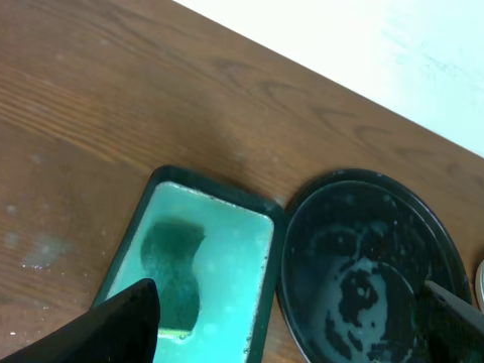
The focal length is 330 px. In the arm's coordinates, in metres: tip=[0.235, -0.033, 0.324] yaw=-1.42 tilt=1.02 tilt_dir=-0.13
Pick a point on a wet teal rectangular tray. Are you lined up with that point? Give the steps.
Wet teal rectangular tray: at (202, 242)
Going straight down, the gripper lands at: (158, 342)
Offset right in the image ~ 0.031 m
Offset up in the image ~ 0.118 m
Image right, in the arm's axes = (cos(yaw), sin(yaw)) = (cos(-1.42), sin(-1.42)) = (0.150, -0.989)
Image up, in the arm's axes = (-sin(yaw), cos(yaw)) = (0.989, 0.150)
Move = offset right * image right + offset up * image up = 0.031 * (0.150, -0.989) + 0.118 * (0.989, 0.150) = (0.121, -0.013) m
Goal = tip + move = (0.235, -0.033) + (0.121, -0.013) = (0.356, -0.046) m
Distance to move = sqrt(0.121**2 + (-0.013)**2) = 0.122 m
Lined up (within 0.02 m)? 0.122 >= 0.02, so no
